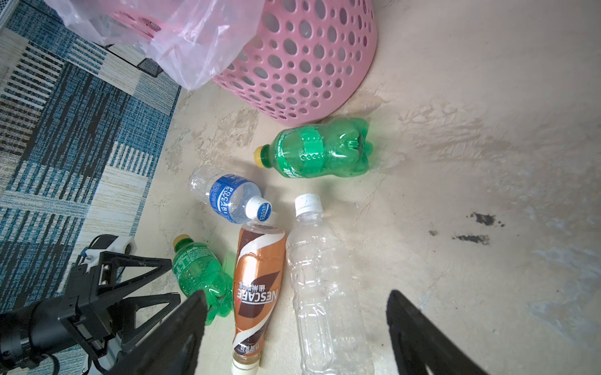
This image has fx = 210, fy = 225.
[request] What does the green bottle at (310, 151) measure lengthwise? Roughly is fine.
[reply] Approx. 0.15 m.
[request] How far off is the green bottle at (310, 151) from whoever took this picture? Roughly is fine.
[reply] Approx. 0.23 m.
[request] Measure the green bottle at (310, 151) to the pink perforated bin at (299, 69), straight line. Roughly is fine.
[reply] Approx. 0.08 m.
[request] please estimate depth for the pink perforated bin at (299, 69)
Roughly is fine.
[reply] Approx. 0.22 m.
